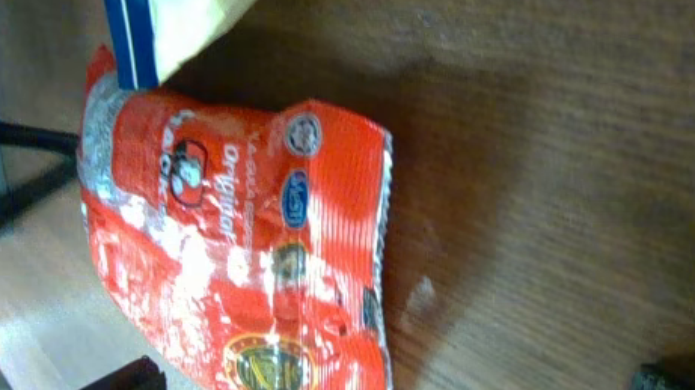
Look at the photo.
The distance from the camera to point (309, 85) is 5.6in.
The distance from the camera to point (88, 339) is 14.0in.
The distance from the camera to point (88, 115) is 7.3in.
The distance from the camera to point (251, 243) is 5.0in.
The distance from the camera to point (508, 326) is 4.3in.
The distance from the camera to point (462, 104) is 4.2in.
